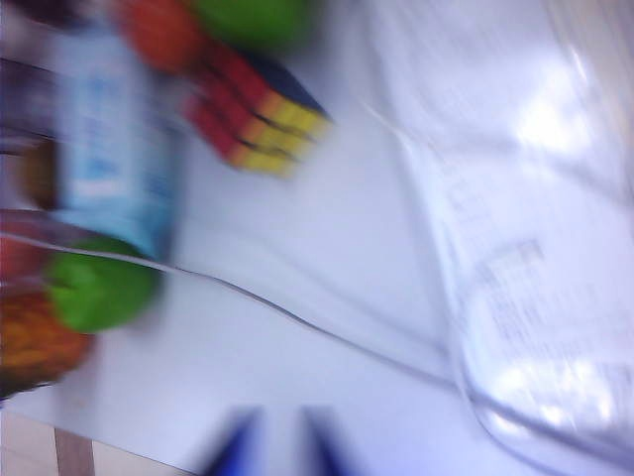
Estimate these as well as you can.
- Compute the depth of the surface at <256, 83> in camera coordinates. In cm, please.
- 26.5 cm.
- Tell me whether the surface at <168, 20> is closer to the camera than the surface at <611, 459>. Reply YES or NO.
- NO
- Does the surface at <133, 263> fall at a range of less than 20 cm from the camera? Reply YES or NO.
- NO
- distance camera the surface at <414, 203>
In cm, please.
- Maybe 26.8 cm.
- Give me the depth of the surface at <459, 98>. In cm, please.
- Approximately 25.1 cm.
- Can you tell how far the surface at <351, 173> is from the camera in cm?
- The surface at <351, 173> sits about 29.2 cm away.
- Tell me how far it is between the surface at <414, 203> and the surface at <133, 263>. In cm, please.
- roughly 23.9 cm
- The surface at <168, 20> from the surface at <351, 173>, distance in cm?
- 16.0 cm
